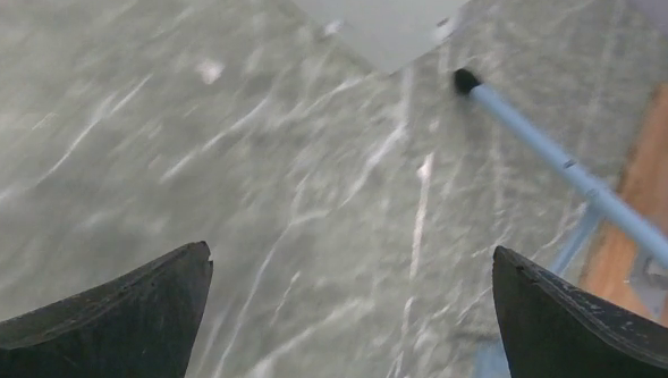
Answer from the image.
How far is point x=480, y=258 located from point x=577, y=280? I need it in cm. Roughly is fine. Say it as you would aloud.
sixteen centimetres
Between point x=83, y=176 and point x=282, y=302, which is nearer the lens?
point x=83, y=176
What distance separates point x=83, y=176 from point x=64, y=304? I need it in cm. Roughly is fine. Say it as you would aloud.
eighteen centimetres
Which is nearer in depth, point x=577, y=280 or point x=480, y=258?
point x=480, y=258
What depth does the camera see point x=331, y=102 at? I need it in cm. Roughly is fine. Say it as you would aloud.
thirty-four centimetres
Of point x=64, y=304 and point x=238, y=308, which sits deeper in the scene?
point x=238, y=308
